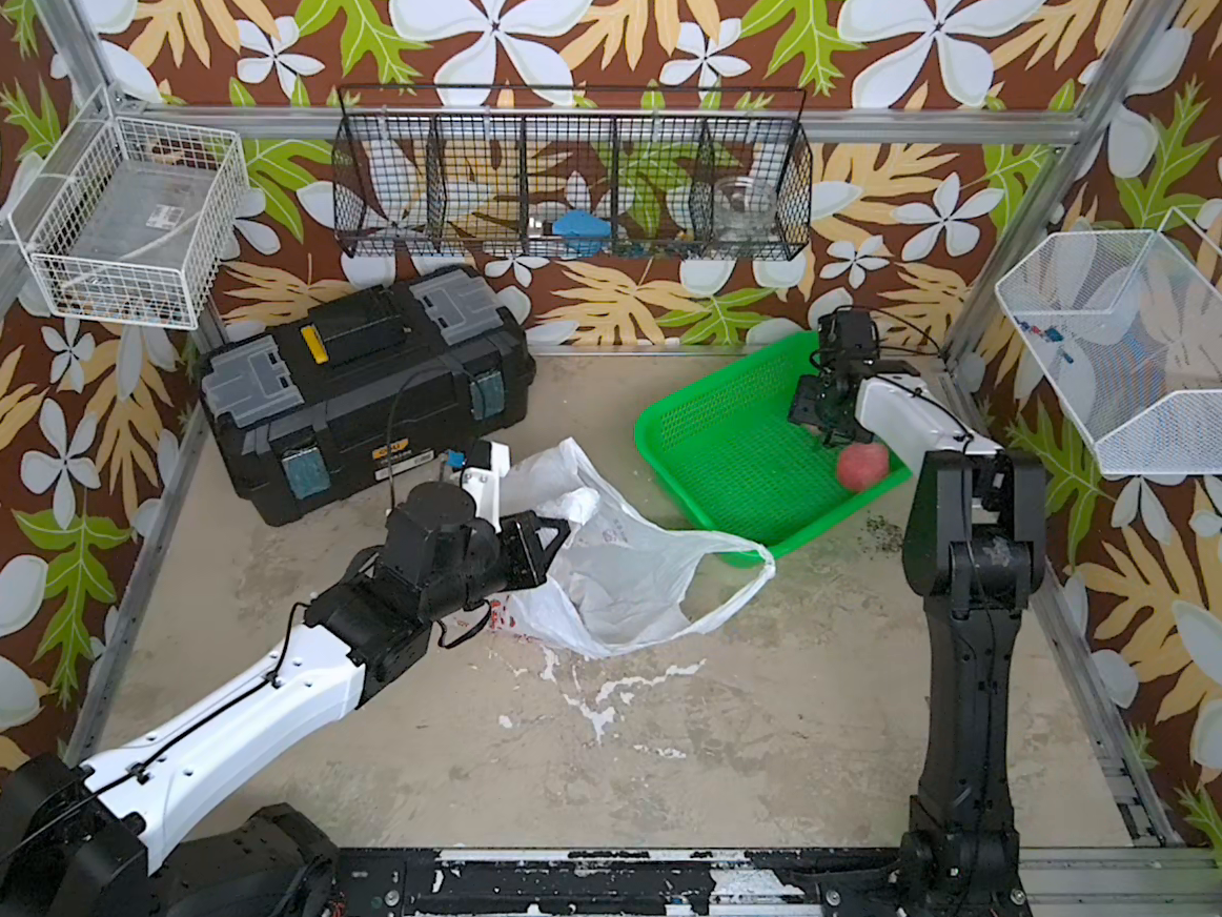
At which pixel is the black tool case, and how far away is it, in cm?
(306, 416), 92.0 cm
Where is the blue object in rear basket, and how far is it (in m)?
(583, 231), 0.961 m
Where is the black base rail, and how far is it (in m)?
(850, 895), 0.757 m
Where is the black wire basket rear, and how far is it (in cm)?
(488, 171), 99.5 cm
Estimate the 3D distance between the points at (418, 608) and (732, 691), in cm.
45.2
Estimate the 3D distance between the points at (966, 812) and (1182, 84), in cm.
78.4
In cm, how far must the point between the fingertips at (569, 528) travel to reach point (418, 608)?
22.0
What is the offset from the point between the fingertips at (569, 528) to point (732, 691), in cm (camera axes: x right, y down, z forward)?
19.1, 20.2, 10.3
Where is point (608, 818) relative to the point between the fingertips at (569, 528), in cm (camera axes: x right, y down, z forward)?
4.1, 30.8, 2.2
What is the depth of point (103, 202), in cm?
88.9
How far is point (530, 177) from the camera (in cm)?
100.1
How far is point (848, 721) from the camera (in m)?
0.875
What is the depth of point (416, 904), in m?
0.758
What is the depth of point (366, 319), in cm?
96.7
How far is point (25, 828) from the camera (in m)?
0.413
